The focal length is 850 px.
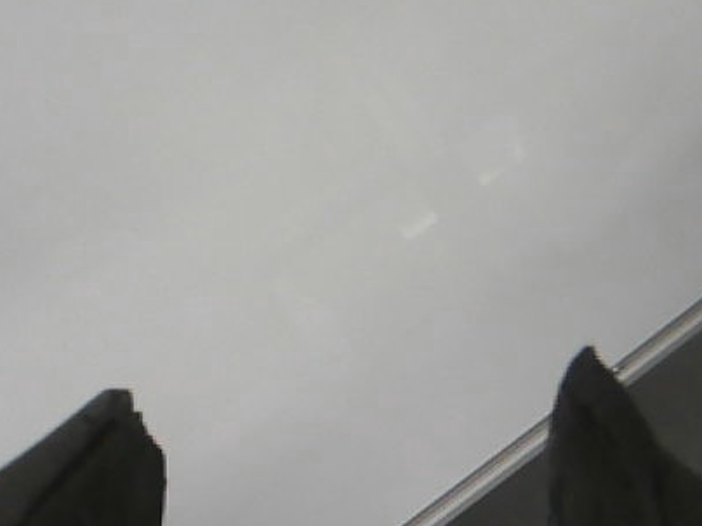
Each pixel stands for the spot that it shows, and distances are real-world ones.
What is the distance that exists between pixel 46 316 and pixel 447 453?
8.15 inches

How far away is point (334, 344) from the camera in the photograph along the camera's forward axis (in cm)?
36.2

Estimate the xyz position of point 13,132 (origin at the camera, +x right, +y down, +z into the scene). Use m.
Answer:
(-0.109, -0.042, 0.275)

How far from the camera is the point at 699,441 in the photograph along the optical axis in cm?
107.7

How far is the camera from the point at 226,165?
0.31 meters

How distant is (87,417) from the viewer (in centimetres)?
10.4

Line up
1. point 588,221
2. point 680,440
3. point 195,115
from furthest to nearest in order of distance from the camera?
point 680,440
point 588,221
point 195,115

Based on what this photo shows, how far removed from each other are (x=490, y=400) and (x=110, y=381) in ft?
0.60

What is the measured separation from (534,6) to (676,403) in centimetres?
88.7

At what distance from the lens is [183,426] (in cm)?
35.0

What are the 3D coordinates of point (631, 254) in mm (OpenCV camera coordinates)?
(134, -4, 407)

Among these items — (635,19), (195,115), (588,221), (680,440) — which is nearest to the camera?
(195,115)

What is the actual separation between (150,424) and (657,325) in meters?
0.26

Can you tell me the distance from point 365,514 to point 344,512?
0.47 inches

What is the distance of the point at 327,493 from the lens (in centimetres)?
39.8

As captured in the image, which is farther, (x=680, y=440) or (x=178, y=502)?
(x=680, y=440)

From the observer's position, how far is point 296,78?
0.30 m

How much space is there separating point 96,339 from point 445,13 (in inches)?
6.99

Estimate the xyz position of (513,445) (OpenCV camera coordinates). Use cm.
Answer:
(8.3, 9.3, 43.4)

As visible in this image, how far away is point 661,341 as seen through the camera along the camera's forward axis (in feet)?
1.44

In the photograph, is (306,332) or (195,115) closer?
(195,115)

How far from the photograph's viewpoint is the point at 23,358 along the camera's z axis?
31.0 centimetres
